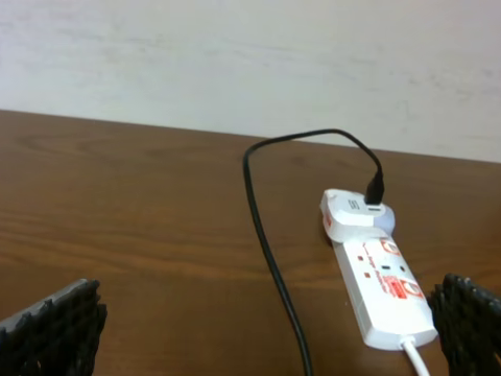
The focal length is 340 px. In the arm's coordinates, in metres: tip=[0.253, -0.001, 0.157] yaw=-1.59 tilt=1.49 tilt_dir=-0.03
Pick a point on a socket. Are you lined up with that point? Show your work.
Socket: pixel (382, 276)
Spot straight below the gripper: below the picture
Error right in the picture: about 0.130 m
Error up in the picture: about 0.171 m
Picture right, in the arm's axes = (cos(yaw), sin(yaw)) = (cos(-1.59), sin(-1.59)) = (-0.019, -1.000)
Picture up, in the arm's axes = (-sin(yaw), cos(yaw)) = (1.000, -0.019)
Move = error right * picture right + error up * picture up = 0.130 * (-0.019, -1.000) + 0.171 * (1.000, -0.019) = (0.169, -0.133) m
New position = tip + move = (0.253, -0.001) + (0.169, -0.133) = (0.422, -0.134) m
Distance to move = sqrt(0.169^2 + (-0.133)^2) = 0.215 m
Lined up (within 0.02 m)? 0.215 >= 0.02, so no
